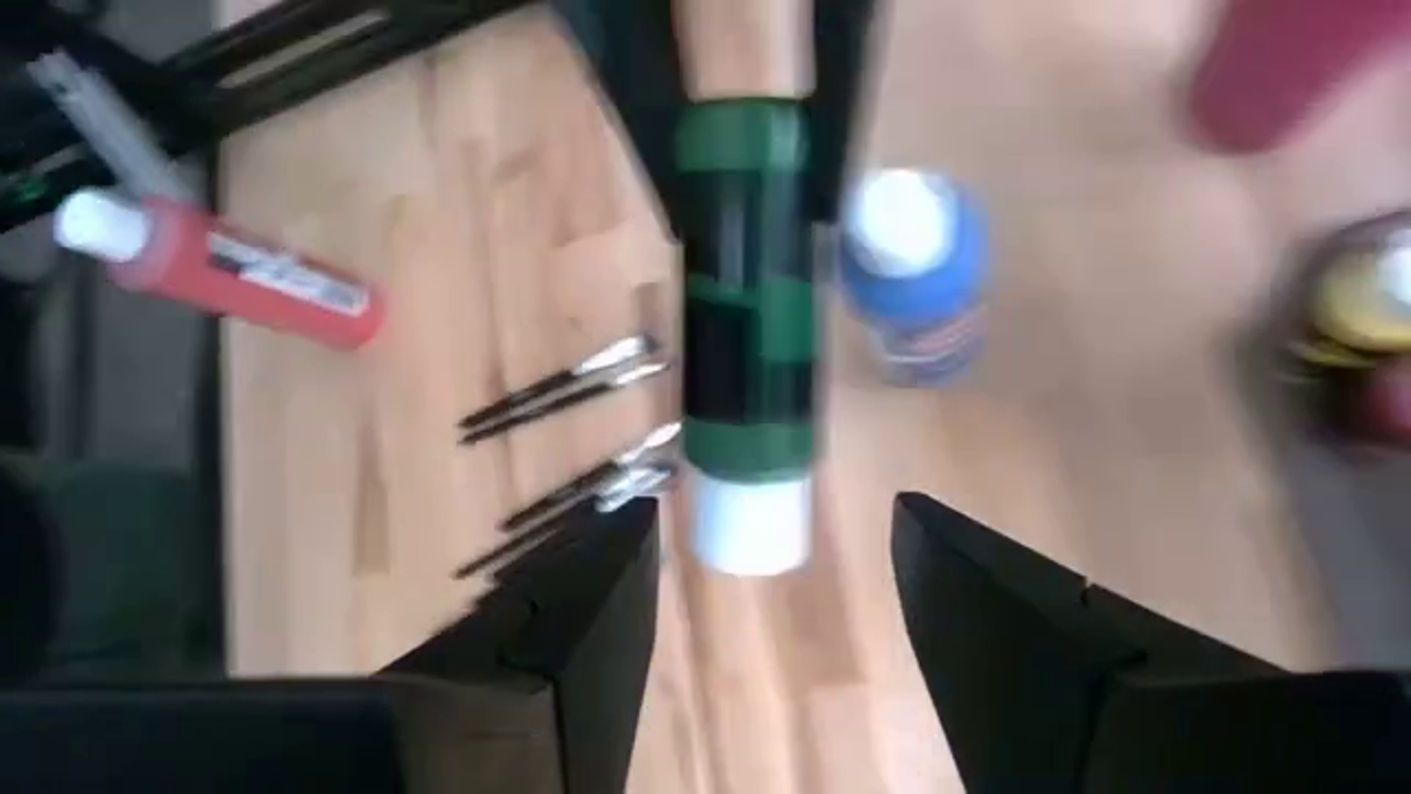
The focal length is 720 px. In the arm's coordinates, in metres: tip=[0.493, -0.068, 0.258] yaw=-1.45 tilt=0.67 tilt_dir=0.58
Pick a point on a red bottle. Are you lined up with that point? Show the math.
Red bottle: pixel (173, 252)
Going straight down, the gripper lands at: (922, 556)
Offset right in the image ≈ -0.332 m
Offset up in the image ≈ 0.142 m
Image right, in the arm's axes = (cos(yaw), sin(yaw)) = (cos(-1.45), sin(-1.45)) = (0.121, -0.993)
Image up, in the arm's axes = (-sin(yaw), cos(yaw)) = (0.993, 0.121)
Move = offset right * image right + offset up * image up = -0.332 * (0.121, -0.993) + 0.142 * (0.993, 0.121) = (0.101, 0.347) m
New position = tip + move = (0.493, -0.068) + (0.101, 0.347) = (0.594, 0.279) m
Length of the move = sqrt(0.101^2 + 0.347^2) = 0.361 m
Lined up (within 0.02 m)? 0.361 >= 0.02, so no
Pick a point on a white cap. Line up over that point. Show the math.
White cap: pixel (752, 528)
Going straight down, the gripper lands at: (922, 556)
Offset right in the image ≈ -0.021 m
Offset up in the image ≈ 0.002 m
Image right, in the arm's axes = (cos(yaw), sin(yaw)) = (cos(-1.45), sin(-1.45)) = (0.121, -0.993)
Image up, in the arm's axes = (-sin(yaw), cos(yaw)) = (0.993, 0.121)
Move = offset right * image right + offset up * image up = -0.021 * (0.121, -0.993) + 0.002 * (0.993, 0.121) = (-0.001, 0.021) m
New position = tip + move = (0.493, -0.068) + (-0.001, 0.021) = (0.492, -0.047) m
Length of the move = sqrt((-0.001)^2 + 0.021^2) = 0.021 m
Lined up before moving (within 0.02 m)? 0.021 >= 0.02, so no
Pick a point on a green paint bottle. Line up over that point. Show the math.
Green paint bottle: pixel (741, 146)
Going straight down, the gripper lands at: (922, 556)
Offset right in the image ≈ -0.011 m
Offset up in the image ≈ 0.073 m
Image right, in the arm's axes = (cos(yaw), sin(yaw)) = (cos(-1.45), sin(-1.45)) = (0.121, -0.993)
Image up, in the arm's axes = (-sin(yaw), cos(yaw)) = (0.993, 0.121)
Move = offset right * image right + offset up * image up = -0.011 * (0.121, -0.993) + 0.073 * (0.993, 0.121) = (0.071, 0.020) m
New position = tip + move = (0.493, -0.068) + (0.071, 0.020) = (0.564, -0.048) m
Length of the move = sqrt(0.071^2 + 0.020^2) = 0.074 m
Lined up before moving (within 0.02 m)? 0.074 >= 0.02, so no
